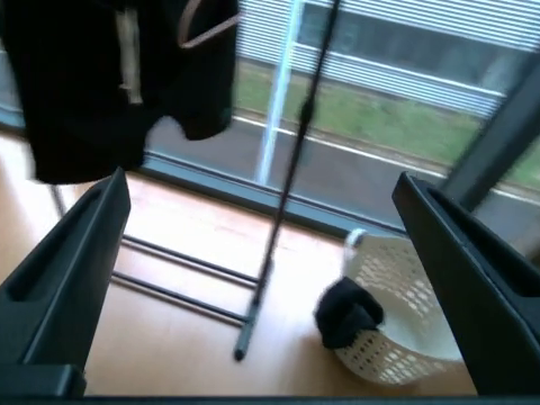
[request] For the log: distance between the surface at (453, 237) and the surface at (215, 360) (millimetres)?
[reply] 1097 mm
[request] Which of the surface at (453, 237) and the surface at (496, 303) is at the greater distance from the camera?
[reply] the surface at (453, 237)
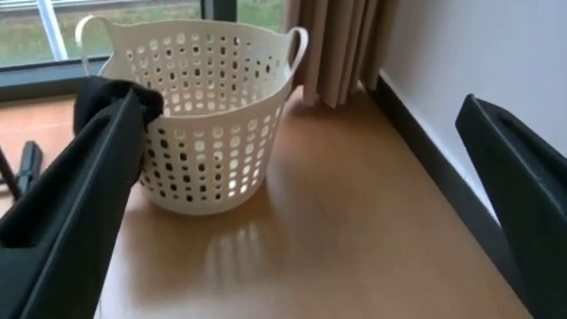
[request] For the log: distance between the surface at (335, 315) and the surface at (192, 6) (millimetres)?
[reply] 924 mm
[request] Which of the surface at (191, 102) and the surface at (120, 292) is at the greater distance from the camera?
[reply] the surface at (191, 102)
